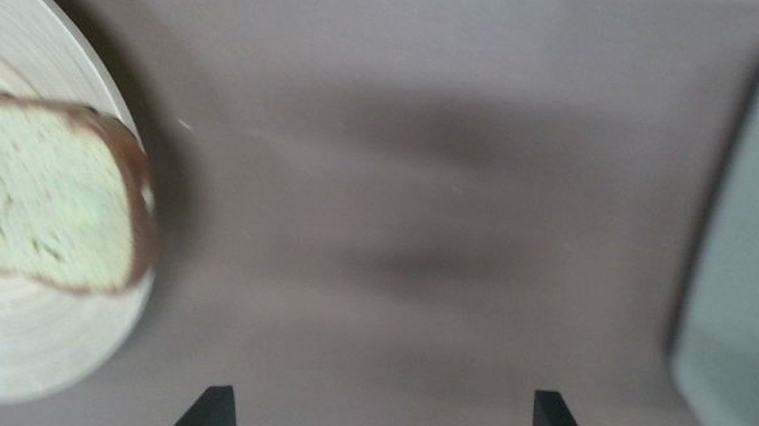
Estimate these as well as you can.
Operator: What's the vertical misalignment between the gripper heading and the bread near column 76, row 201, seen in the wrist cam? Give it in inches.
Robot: Up by 2.1 inches.
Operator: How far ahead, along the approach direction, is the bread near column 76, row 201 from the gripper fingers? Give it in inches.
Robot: 5.2 inches.
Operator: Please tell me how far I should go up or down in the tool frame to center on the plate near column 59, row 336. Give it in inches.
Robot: Down by 1.6 inches.
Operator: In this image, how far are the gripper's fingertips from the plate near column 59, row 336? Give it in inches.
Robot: 11.4 inches.
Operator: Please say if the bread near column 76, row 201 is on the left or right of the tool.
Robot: Left.
